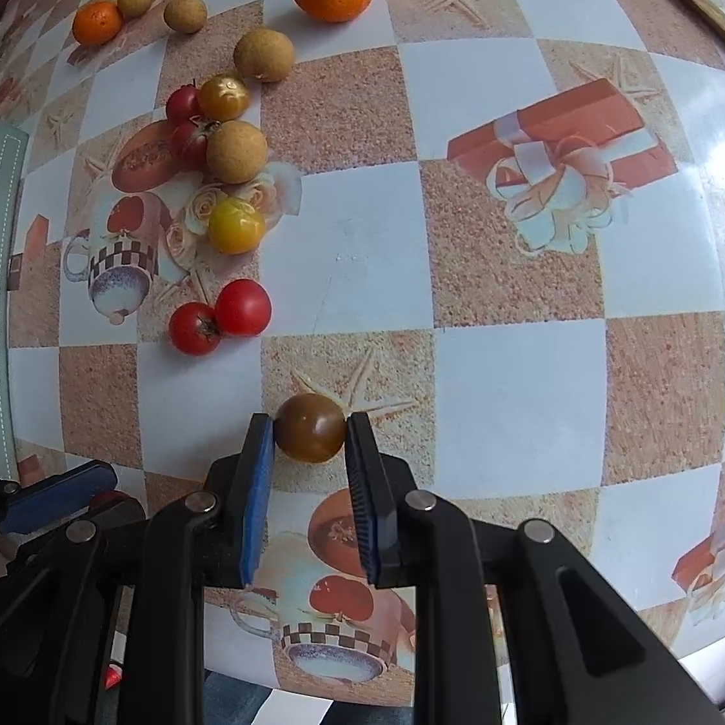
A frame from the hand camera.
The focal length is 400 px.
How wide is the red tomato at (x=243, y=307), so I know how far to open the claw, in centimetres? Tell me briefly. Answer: The width of the red tomato at (x=243, y=307) is 2.1 centimeters.
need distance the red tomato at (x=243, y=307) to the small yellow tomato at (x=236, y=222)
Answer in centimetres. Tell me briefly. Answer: The red tomato at (x=243, y=307) and the small yellow tomato at (x=236, y=222) are 3.2 centimeters apart.
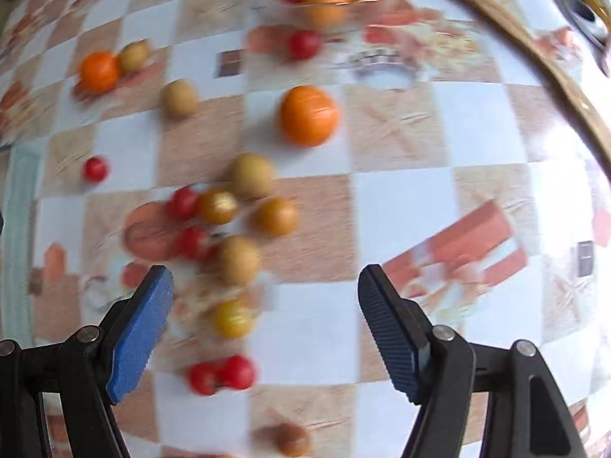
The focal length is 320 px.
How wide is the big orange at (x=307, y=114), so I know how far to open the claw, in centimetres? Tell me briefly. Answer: The width of the big orange at (x=307, y=114) is 3.4 centimeters.
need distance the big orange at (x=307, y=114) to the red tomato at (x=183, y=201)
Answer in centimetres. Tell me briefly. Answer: The big orange at (x=307, y=114) and the red tomato at (x=183, y=201) are 9.0 centimeters apart.
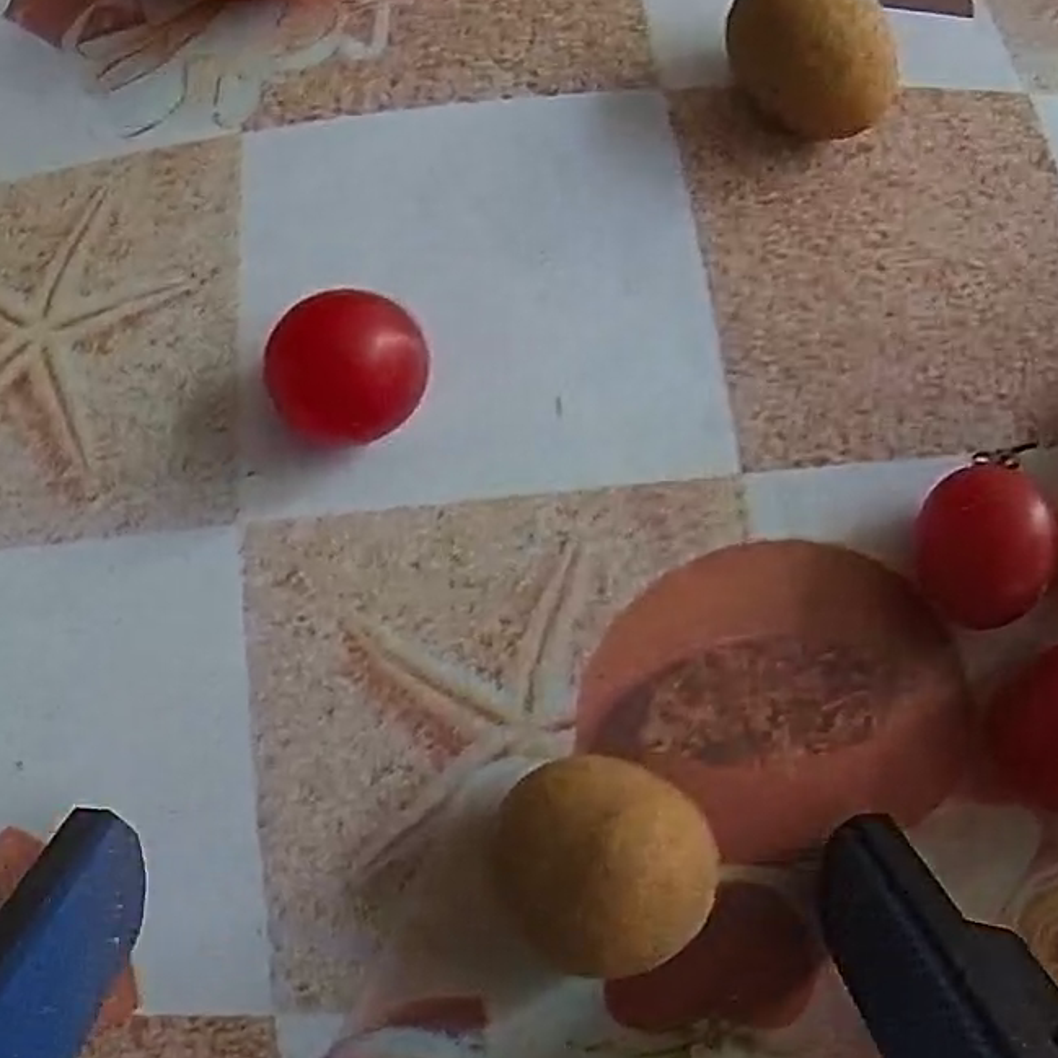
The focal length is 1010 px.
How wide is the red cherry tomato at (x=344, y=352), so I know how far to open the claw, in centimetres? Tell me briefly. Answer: The width of the red cherry tomato at (x=344, y=352) is 2.0 centimeters.
